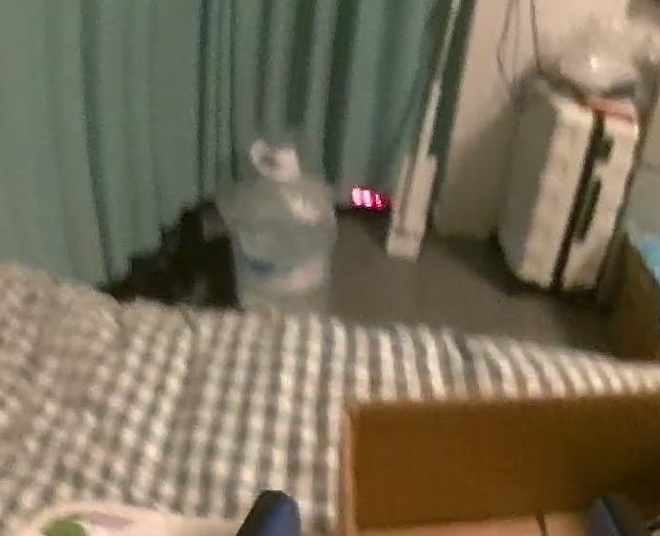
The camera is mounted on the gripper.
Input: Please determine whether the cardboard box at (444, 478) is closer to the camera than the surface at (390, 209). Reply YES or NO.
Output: YES
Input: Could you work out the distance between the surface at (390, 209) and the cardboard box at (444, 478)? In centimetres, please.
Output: 195.3cm
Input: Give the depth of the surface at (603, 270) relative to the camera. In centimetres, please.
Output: 170.7cm
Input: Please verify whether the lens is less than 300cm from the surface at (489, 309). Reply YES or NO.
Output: YES
